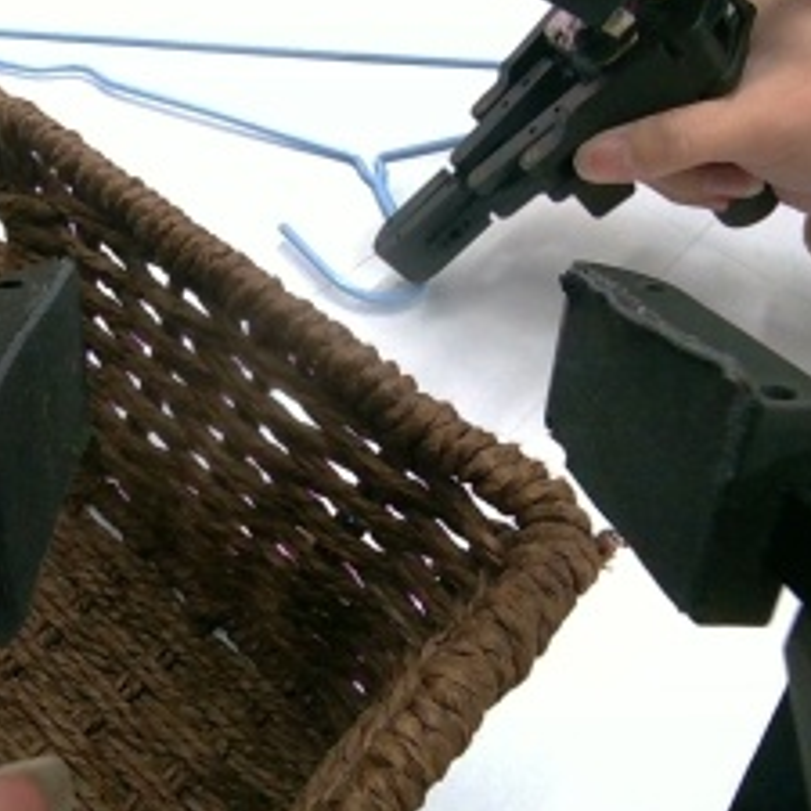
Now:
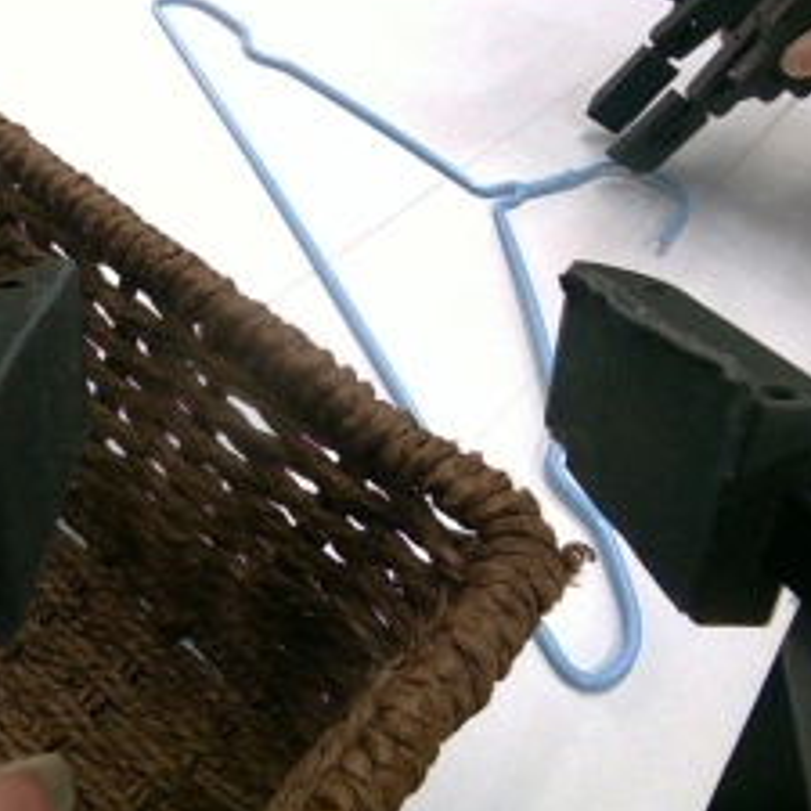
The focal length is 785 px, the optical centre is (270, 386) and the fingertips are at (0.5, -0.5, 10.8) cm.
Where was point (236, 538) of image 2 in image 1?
[275, 528]
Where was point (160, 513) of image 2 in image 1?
[201, 505]
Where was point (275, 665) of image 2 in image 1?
[309, 654]
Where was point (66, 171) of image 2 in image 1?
[119, 175]
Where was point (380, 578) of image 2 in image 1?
[417, 565]
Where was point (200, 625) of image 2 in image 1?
[233, 617]
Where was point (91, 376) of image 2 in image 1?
[138, 372]
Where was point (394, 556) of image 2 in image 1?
[433, 544]
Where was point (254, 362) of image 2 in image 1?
[300, 356]
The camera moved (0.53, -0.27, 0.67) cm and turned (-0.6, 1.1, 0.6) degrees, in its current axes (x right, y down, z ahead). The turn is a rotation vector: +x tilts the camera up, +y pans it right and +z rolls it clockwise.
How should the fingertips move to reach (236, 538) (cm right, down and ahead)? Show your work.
In image 1: (275, 528)
Lens distortion: small
Corrected for the turn = (275, 528) rotated by (0.6, -1.1, -0.6) degrees = (261, 520)
Parallax in x = 261 - 236 = 25 px
Pixels from centre = 261 - 270 = -9 px
Depth = (focal length * move right - pixels from centre * move ahead) / parallax = (785 * 0.53 - (-9) * 0.67) / 25 = (416.05 - (-6.03)) / 25 = 422.08 / 25 = 16.9 cm
Right of the camera = (x - centre x) * depth / focal length = (236 - 270) * 16.9 / 785 = -0.7 cm
Down from the camera = (y - centre y) * depth / focal length = (538 - 386) * 16.9 / 785 = 3.3 cm
Offset = (right, down, depth) - fingertips = (-0.7, 3.3, 16.9) - (0.5, -0.5, 10.8) = (-1.2, 3.8, 6.1) cm
Between the fingers? no
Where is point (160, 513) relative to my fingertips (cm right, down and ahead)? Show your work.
In image 1: (201, 505)
Lens distortion: small
Corrected for the turn = (201, 505) rotated by (0.6, -1.1, -0.6) degrees = (187, 498)
Parallax in x = 187 - 160 = 27 px
Pixels from centre = 187 - 270 = -83 px
Depth = (focal length * move right - pixels from centre * move ahead) / parallax = (785 * 0.53 - (-83) * 0.67) / 27 = (416.05 - (-55.61)) / 27 = 471.66 / 27 = 17.5 cm
Right of the camera = (x - centre x) * depth / focal length = (160 - 270) * 17.5 / 785 = -2.5 cm
Down from the camera = (y - centre y) * depth / focal length = (513 - 386) * 17.5 / 785 = 2.8 cm
Offset = (right, down, depth) - fingertips = (-2.5, 2.8, 17.5) - (0.5, -0.5, 10.8) = (-3.0, 3.3, 6.7) cm
Between the fingers? no
